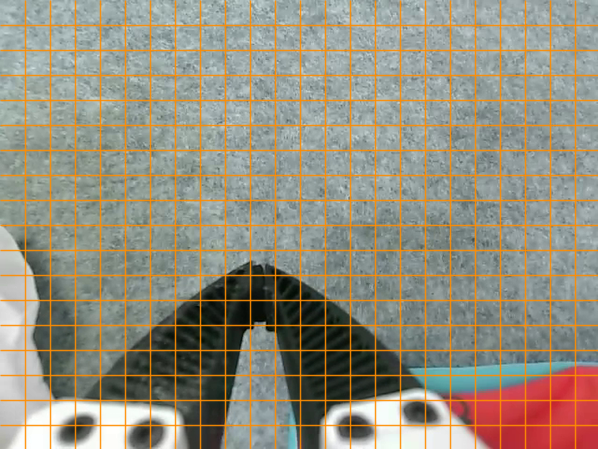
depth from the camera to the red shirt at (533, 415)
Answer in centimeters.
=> 15.4 cm.
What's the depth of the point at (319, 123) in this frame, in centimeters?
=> 20.9 cm.
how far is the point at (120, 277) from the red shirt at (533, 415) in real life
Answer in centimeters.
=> 17.0 cm.
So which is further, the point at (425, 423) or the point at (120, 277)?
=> The point at (120, 277).
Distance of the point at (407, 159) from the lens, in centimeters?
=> 20.8 cm.
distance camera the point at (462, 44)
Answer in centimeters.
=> 22.8 cm.
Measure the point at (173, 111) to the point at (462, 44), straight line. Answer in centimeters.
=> 15.6 cm.
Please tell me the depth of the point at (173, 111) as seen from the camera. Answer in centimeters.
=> 20.5 cm.
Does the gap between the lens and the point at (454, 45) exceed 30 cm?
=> Nope.
